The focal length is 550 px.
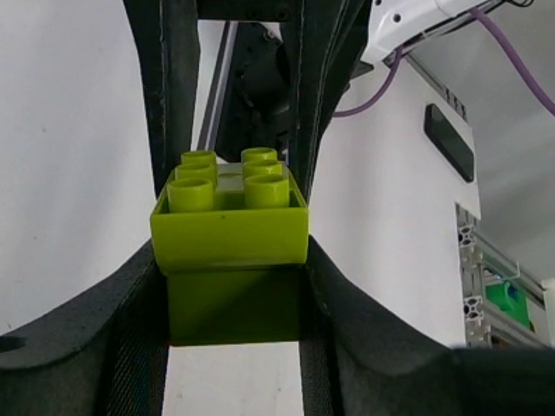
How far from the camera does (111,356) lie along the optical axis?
7.9 cm

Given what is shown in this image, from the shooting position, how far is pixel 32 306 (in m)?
0.368

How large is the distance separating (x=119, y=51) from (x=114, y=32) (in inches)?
0.70

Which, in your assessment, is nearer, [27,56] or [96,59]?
[27,56]

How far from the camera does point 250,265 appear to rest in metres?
0.116

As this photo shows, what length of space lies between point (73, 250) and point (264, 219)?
32.7cm

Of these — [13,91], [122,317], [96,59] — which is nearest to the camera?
[122,317]

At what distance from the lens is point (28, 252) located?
375 millimetres

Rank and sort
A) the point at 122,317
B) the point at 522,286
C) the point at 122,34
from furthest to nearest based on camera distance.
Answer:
1. the point at 522,286
2. the point at 122,34
3. the point at 122,317

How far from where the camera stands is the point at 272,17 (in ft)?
0.618

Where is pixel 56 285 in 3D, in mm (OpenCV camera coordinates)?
(-156, 54, 385)

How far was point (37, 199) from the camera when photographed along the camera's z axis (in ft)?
1.281

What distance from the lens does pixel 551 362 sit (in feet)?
0.115

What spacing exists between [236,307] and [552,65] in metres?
1.120

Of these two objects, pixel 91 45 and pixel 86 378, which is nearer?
pixel 86 378

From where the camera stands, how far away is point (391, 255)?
0.733 metres

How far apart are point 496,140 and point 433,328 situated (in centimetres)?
67.1

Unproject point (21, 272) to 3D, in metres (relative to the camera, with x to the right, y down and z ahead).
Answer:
(-0.174, 0.044, 0.369)

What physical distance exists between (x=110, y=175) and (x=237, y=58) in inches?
8.67

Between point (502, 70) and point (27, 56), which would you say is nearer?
point (27, 56)

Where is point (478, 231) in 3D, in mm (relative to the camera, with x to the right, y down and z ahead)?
(326, 38, 903)

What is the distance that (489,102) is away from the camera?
3.808ft

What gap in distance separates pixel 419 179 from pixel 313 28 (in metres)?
0.754
